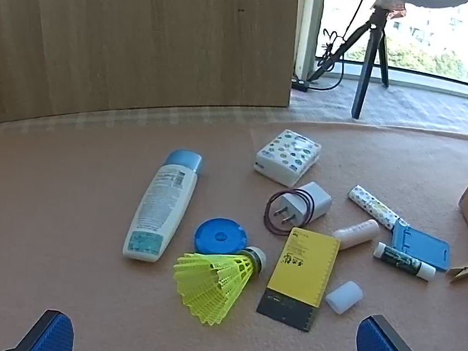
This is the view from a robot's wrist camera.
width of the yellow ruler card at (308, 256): 0.050 m.
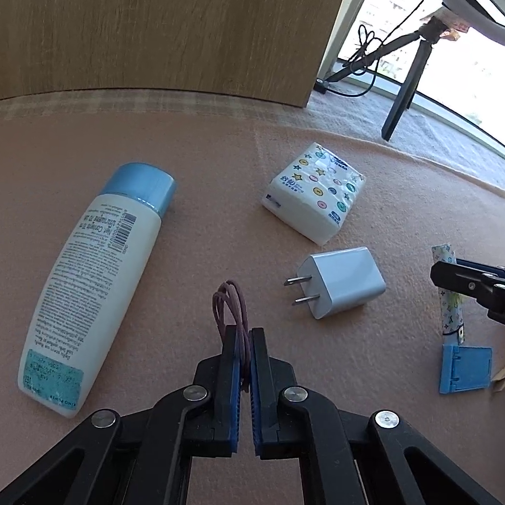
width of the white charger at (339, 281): 0.036 m.
